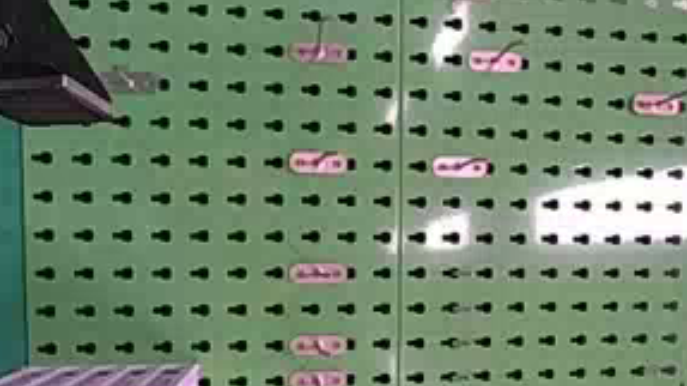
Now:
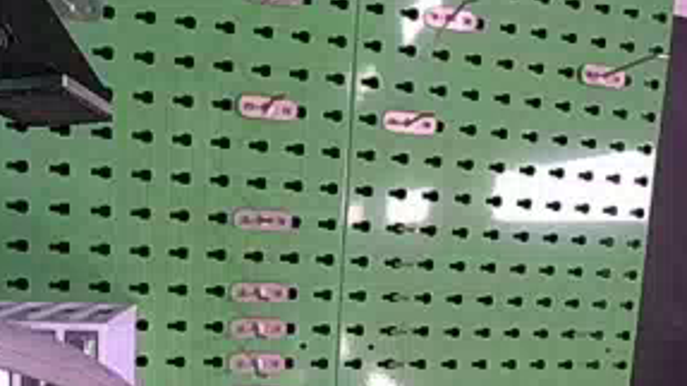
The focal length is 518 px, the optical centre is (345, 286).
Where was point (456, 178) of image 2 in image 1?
[509, 218]
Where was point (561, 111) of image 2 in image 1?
[614, 143]
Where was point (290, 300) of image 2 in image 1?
[349, 351]
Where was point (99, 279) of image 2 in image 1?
[162, 339]
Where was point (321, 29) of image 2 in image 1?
[367, 83]
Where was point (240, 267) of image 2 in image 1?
[298, 320]
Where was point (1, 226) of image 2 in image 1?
[69, 293]
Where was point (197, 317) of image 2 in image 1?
[257, 372]
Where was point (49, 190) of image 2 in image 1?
[113, 256]
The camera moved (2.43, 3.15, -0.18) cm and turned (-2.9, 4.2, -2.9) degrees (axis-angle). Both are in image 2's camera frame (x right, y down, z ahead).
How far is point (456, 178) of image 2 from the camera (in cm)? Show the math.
Match in image 1: (509, 218)
Lens distortion: small
With the camera's turn undone = (509, 218) rotated by (2.9, -4.2, 2.9) degrees = (473, 200)
Disparity in y = 200 - 178 = 22 px
Pixels from centre = 200 - 286 = -86 px
Depth = (focal length · move down - pixels from centre · move ahead) / disparity = (518 · 3.15 - (-86) · (-0.18)) / 22 = (1631.7 - 15.48) / 22 = 1616.22 / 22 = 73.5 cm
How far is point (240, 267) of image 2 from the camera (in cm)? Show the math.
Match in image 1: (298, 320)
Lens distortion: small
With the camera's turn undone = (298, 320) rotated by (2.9, -4.2, 2.9) degrees = (259, 291)
Disparity in y = 291 - 267 = 24 px
Pixels from centre = 291 - 286 = 5 px
Depth = (focal length · move down - pixels from centre · move ahead) / disparity = (518 · 3.15 - 5 · (-0.18)) / 24 = (1631.7 - (-0.9)) / 24 = 1632.6 / 24 = 68.0 cm
